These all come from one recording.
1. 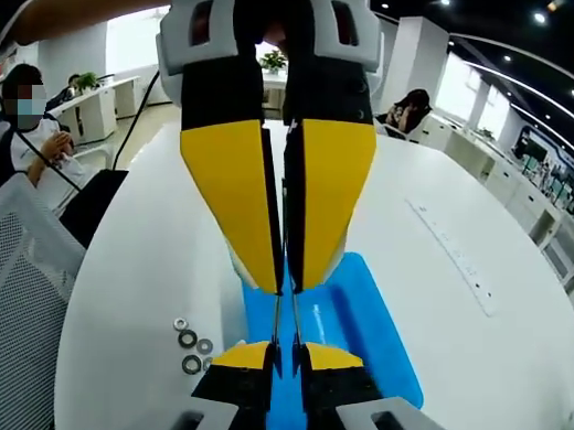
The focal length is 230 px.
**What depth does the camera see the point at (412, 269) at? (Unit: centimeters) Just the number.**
29.6

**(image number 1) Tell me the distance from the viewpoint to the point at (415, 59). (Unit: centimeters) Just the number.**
287.4

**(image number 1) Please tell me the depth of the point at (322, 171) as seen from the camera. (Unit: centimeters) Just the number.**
5.9

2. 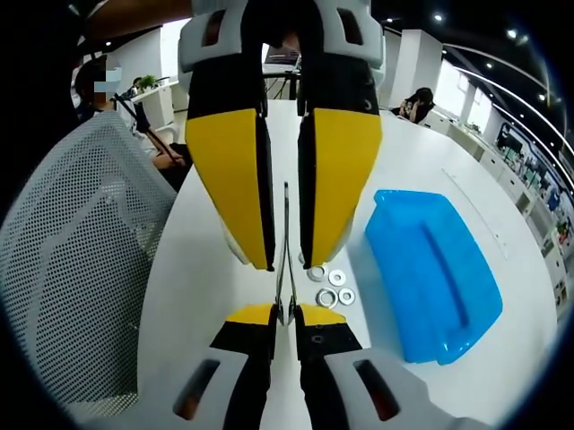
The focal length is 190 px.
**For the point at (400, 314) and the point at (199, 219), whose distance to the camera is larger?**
point at (199, 219)

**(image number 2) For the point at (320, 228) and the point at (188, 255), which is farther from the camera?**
point at (188, 255)

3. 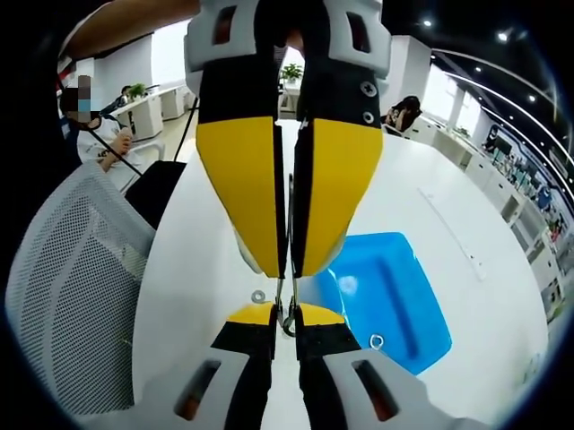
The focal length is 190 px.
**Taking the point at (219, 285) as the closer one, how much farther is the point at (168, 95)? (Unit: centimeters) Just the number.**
239.5

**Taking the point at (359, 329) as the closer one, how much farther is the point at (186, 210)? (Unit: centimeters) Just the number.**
10.5

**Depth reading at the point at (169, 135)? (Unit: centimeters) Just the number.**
237.2

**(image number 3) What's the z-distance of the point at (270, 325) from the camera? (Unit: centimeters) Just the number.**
8.0

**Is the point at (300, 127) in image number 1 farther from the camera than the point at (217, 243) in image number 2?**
No

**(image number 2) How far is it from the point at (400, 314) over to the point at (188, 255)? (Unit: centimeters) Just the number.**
20.3

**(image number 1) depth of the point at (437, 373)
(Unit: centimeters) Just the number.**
17.4

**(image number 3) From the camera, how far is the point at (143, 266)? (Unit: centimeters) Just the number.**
22.1

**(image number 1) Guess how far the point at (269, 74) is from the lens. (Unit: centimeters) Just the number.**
240.0

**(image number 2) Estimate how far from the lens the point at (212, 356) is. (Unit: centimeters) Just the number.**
5.0

